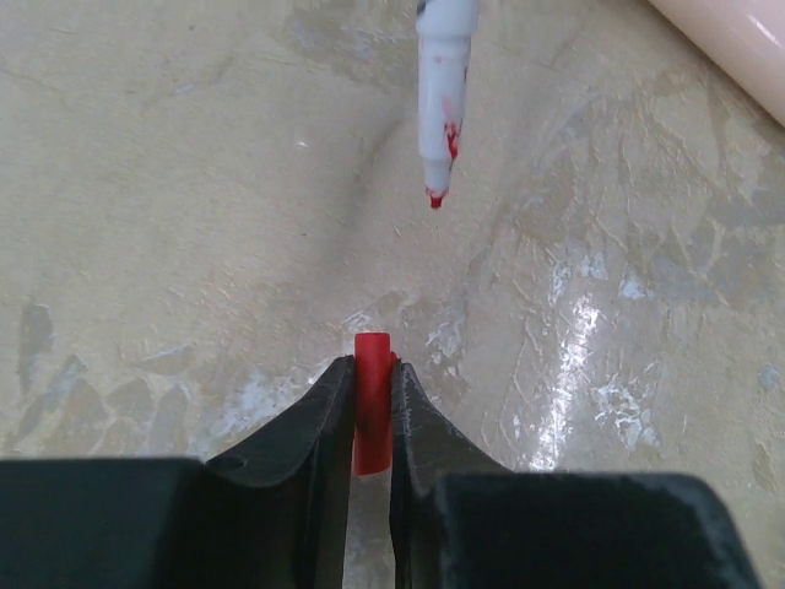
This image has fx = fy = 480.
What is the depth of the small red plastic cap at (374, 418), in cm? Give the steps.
Real size ≈ 4.1 cm
Edge pixels: (374, 473), (376, 333)
Apparent size = √((376 − 374)² + (473 − 333)²) = 140 px
Depth = focal length × real size ÷ apparent size = 480 × 4.1 ÷ 140 = 14.1 cm
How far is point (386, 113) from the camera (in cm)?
19.7
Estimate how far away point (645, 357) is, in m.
0.168
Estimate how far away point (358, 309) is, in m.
0.177
